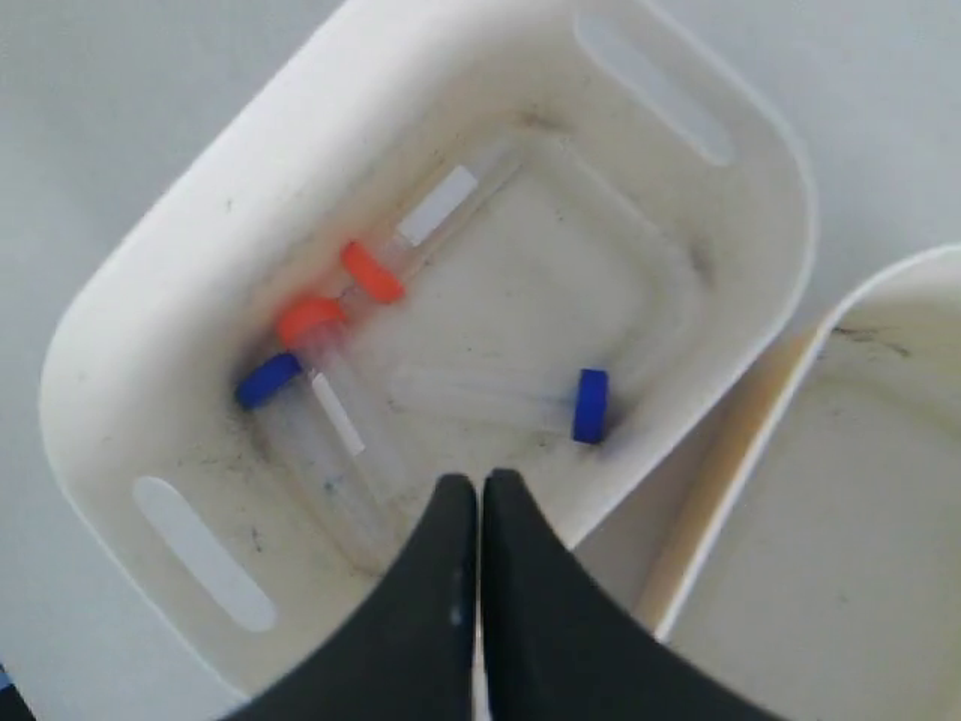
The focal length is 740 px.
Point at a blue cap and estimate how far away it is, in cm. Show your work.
Location: (281, 368)
Edge pixels: (239, 404), (294, 356)
Apparent size = sqrt((294 - 239)**2 + (404 - 356)**2) = 73 px
Real size ~ 3.6 cm
Distance from the camera = focal length * real size / apparent size = 740 * 3.6 / 73 = 36.5 cm
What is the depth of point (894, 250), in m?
0.36
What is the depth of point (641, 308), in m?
0.37
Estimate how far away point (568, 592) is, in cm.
8.2
